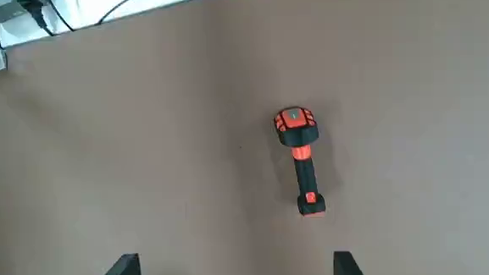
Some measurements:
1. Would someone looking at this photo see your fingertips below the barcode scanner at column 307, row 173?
Yes
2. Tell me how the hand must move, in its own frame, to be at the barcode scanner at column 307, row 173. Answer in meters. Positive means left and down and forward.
-0.092, 0.051, 0.410
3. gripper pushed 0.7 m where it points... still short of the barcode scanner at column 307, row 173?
No
